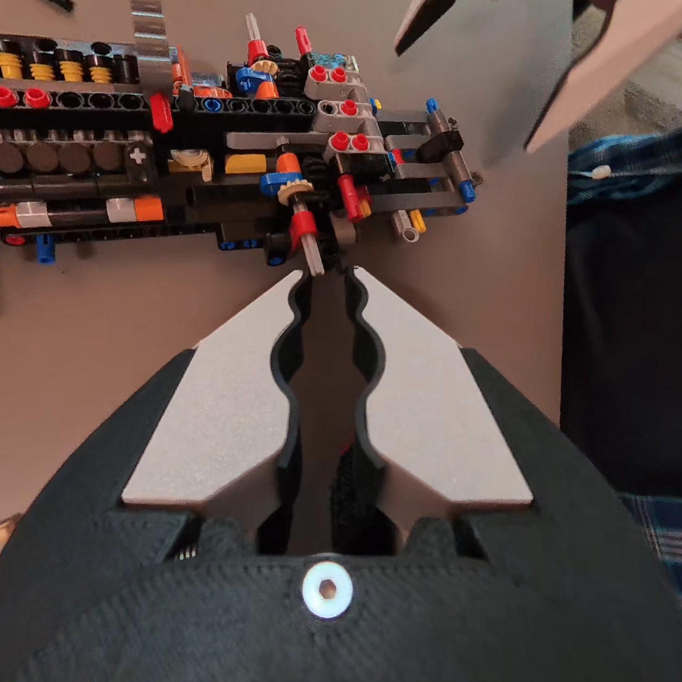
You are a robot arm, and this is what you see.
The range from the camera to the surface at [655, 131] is 1.531 meters.
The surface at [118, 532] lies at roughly 0.060 meters from the camera.
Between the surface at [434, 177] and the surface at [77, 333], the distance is 0.151 meters.
